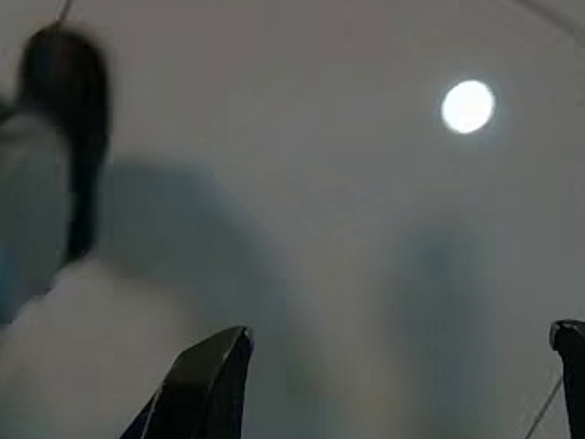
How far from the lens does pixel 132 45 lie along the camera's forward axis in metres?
0.626

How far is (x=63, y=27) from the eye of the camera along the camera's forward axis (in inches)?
23.99

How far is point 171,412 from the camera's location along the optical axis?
87mm

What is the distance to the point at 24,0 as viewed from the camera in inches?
24.04

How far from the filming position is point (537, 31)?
2.185 feet

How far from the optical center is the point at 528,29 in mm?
664
